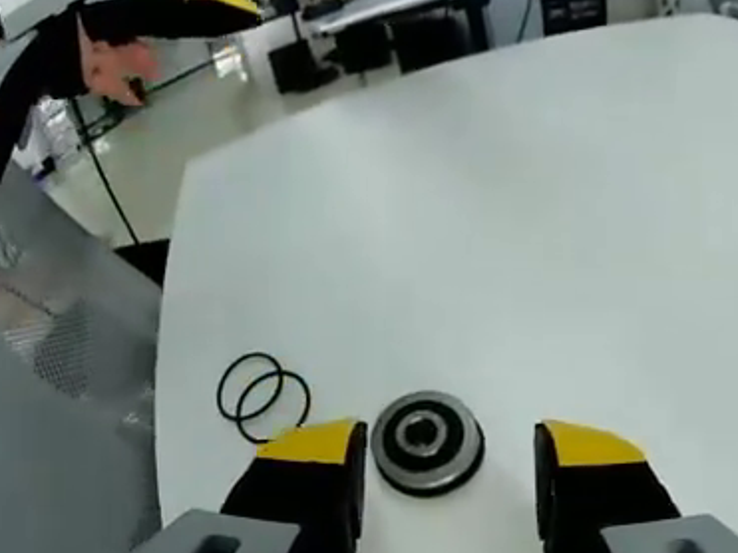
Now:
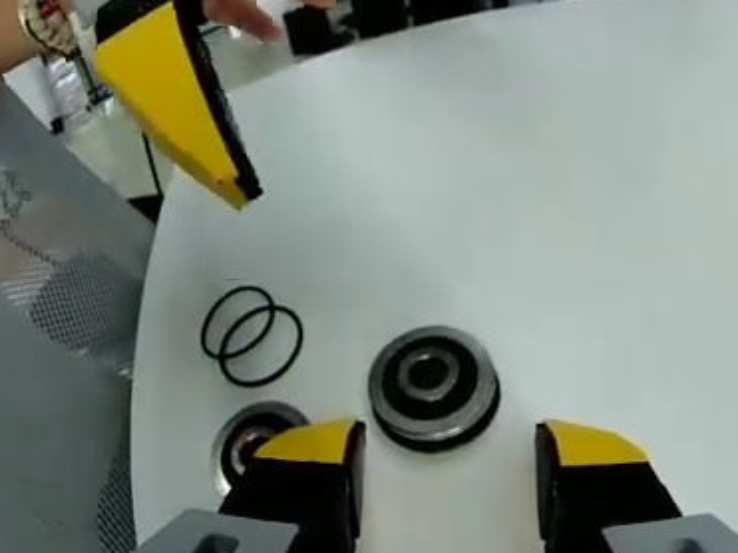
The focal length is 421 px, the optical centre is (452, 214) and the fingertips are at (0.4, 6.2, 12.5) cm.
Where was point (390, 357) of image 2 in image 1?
[388, 419]
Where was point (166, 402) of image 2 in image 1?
[188, 457]
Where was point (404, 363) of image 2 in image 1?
[401, 424]
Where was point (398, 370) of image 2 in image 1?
[396, 431]
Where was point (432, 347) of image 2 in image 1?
[424, 410]
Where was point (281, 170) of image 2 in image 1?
[276, 225]
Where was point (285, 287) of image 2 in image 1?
[290, 352]
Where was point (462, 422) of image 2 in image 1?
[453, 471]
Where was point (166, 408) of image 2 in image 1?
[189, 463]
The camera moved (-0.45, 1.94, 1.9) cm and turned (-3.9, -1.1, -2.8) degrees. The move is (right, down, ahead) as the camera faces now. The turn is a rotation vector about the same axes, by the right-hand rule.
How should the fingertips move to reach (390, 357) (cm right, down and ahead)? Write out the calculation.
Match in image 1: (388, 419)
Lens distortion: too large to triangulate
Depth ≈ 13.6 cm
Right of the camera ≈ -2.1 cm
Down from the camera ≈ 4.8 cm
From the fingertips = (right, down, depth) - fingertips = (-2.1, 4.8, 13.6) - (0.4, 6.2, 12.5) = (-2.5, -1.4, 1.1) cm
Would closing now pinch that exact spot? maybe
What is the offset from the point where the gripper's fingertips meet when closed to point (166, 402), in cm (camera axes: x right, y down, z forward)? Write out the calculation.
Match in image 1: (188, 457)
Lens distortion: too large to triangulate
Depth ≈ 14.3 cm
Right of the camera ≈ -12.9 cm
Down from the camera ≈ 8.5 cm
From the fingertips = (right, down, depth) - fingertips = (-12.9, 8.5, 14.3) - (0.4, 6.2, 12.5) = (-13.3, 2.3, 1.8) cm
Would closing now pinch that exact spot? no
